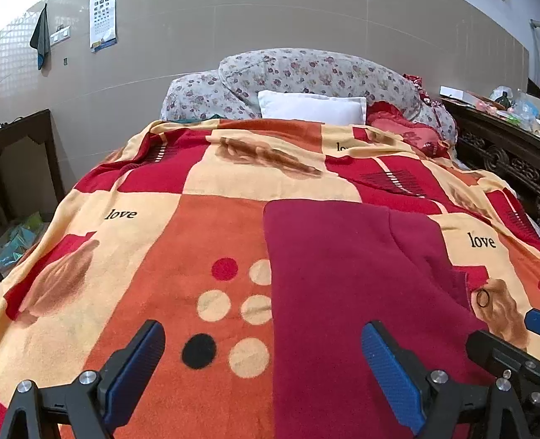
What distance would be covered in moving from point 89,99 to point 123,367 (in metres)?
1.611

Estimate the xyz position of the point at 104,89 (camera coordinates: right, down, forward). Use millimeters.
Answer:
(-900, -759, 1082)

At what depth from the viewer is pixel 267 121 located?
0.596 metres

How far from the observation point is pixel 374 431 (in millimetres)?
92

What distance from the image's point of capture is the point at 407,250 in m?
0.197

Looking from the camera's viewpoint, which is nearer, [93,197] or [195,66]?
[93,197]

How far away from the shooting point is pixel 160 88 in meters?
1.122

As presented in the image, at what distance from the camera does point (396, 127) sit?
0.902m

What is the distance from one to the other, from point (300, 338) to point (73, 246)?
0.309 m

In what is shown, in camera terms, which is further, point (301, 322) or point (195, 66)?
point (195, 66)

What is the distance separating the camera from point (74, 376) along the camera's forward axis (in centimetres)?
13.1

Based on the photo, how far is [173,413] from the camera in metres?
0.133

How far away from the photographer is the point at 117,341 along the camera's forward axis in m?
0.169

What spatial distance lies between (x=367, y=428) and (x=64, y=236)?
1.345 feet

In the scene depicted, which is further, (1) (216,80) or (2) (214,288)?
(1) (216,80)

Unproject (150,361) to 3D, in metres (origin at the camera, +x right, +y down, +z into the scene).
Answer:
(-0.049, 0.058, 0.086)

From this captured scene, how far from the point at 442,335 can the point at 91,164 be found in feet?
5.711
